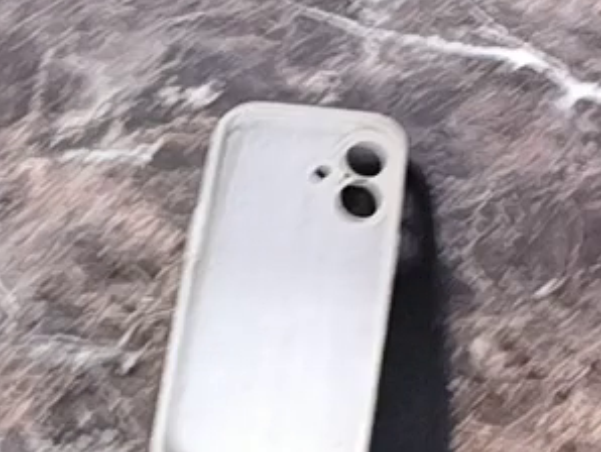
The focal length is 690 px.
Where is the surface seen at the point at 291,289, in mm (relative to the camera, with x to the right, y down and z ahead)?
(-3, 23, 255)

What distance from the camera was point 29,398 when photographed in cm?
26.5

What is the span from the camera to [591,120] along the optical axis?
0.296m

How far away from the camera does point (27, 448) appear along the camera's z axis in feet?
0.849

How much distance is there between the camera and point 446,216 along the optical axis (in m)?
0.283

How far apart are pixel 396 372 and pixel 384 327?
0.071 ft

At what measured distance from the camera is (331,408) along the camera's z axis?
9.40 inches

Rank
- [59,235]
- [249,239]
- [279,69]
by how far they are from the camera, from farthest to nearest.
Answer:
[279,69] > [59,235] > [249,239]

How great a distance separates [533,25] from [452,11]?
0.131 ft

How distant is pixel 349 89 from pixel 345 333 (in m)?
0.114

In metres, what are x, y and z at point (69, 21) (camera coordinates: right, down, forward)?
(-0.113, -0.103, 0.322)

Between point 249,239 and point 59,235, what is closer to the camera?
point 249,239

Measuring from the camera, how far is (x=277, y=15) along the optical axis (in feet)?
1.042

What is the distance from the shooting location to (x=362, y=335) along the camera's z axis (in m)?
0.247

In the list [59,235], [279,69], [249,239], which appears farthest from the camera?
[279,69]

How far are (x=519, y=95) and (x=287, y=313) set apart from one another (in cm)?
14.7

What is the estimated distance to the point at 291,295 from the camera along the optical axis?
0.835 ft

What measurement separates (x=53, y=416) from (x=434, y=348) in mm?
156

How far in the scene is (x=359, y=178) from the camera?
0.273 metres

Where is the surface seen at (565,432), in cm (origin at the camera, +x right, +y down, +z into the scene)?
(10.7, 8.1, 25.4)

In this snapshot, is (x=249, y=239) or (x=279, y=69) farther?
(x=279, y=69)

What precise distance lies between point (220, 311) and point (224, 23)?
14.3 centimetres

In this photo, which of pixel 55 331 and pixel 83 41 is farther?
pixel 83 41
